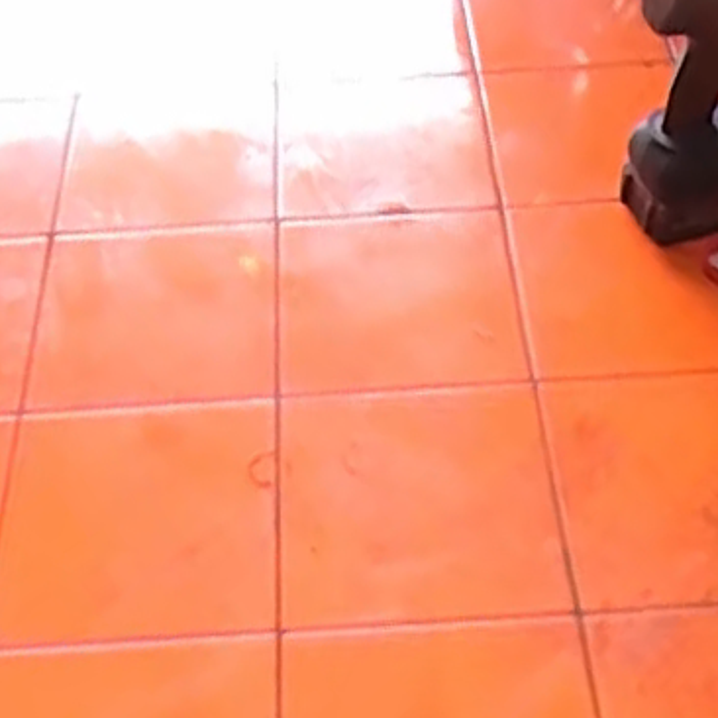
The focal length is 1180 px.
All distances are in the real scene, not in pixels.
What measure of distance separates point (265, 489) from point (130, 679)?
0.164 metres

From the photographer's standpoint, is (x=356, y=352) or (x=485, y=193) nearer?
(x=356, y=352)

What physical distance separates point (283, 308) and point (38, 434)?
0.215 metres

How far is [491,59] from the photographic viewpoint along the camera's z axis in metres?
1.195

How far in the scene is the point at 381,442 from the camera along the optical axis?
87.4 cm

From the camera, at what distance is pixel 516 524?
2.692 ft

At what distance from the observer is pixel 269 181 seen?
108.9 centimetres

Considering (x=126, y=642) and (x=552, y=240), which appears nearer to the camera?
(x=126, y=642)

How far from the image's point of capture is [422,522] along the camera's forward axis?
82.6cm

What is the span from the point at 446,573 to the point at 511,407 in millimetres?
151

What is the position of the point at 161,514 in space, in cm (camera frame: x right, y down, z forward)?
(-13.9, 11.0, 83.3)

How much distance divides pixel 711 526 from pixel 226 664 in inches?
13.58

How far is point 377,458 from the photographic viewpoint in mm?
866

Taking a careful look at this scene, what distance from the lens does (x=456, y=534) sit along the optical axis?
820mm

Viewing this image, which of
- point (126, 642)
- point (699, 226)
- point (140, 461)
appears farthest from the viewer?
point (699, 226)

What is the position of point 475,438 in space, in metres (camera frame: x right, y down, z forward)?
(0.086, 0.059, 0.872)

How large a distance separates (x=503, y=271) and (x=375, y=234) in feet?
0.383

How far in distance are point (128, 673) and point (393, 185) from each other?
0.477 meters

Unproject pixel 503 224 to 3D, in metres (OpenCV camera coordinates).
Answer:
(0.125, -0.116, 1.017)

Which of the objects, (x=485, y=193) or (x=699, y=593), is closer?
(x=699, y=593)

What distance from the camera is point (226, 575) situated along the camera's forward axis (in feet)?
2.640

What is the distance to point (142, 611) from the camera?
31.30 inches

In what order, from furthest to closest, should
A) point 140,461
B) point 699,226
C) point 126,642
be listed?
1. point 699,226
2. point 140,461
3. point 126,642
